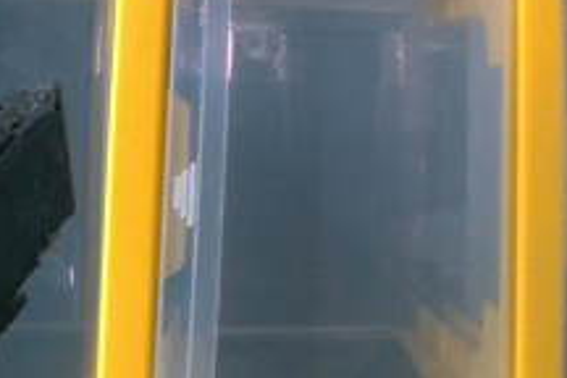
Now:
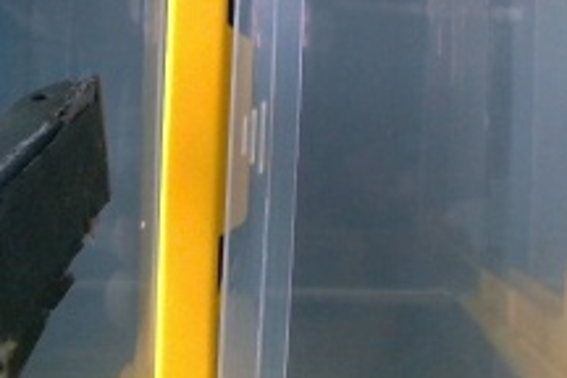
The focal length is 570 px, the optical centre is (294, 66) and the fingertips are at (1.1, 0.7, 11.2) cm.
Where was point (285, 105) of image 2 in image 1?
[212, 166]
